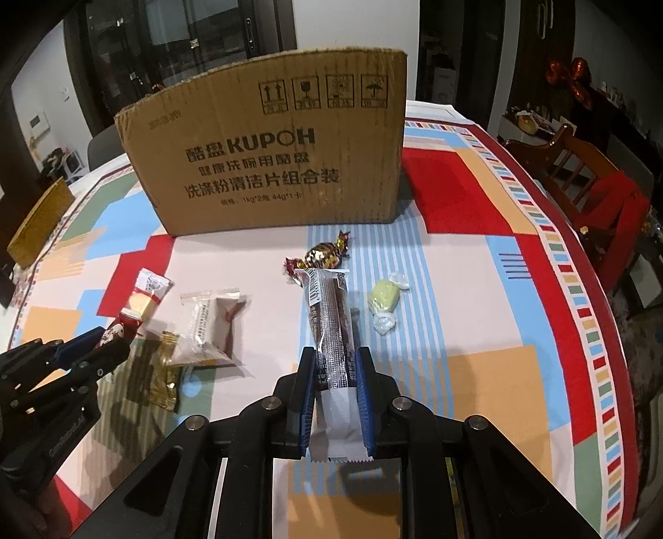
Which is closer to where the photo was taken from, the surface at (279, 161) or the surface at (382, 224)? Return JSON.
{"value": "surface at (279, 161)"}
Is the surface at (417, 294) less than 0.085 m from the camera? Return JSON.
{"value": false}
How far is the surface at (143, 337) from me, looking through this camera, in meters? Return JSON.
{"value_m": 0.173}
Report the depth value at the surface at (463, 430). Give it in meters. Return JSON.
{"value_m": 0.062}
